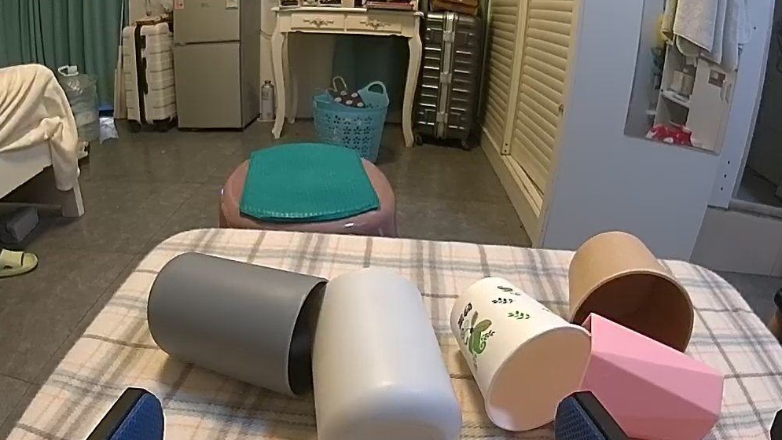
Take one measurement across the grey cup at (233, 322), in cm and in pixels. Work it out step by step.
True size ≈ 6.6 cm
Edges: (223, 376), (246, 262)
Apparent size = √((246 − 223)² + (376 − 262)²) = 116 px
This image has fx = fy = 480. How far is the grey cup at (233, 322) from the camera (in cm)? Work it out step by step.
Distance from the camera = focal length × true size ÷ apparent size = 480 × 6.6 ÷ 116 = 27.3 cm
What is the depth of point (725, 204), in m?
1.330
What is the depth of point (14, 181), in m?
1.205
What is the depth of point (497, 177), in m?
2.119
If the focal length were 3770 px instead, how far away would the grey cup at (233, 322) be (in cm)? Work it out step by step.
Distance from the camera = focal length × true size ÷ apparent size = 3770 × 6.6 ÷ 116 = 214.5 cm
